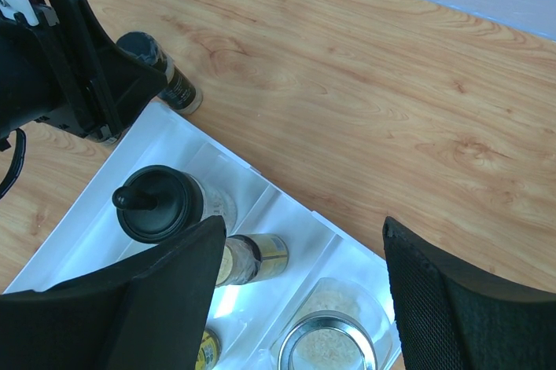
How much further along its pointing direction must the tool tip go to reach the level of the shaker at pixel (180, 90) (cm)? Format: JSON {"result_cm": 21.8}
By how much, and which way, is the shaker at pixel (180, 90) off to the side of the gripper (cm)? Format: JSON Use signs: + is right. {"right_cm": -13.5}
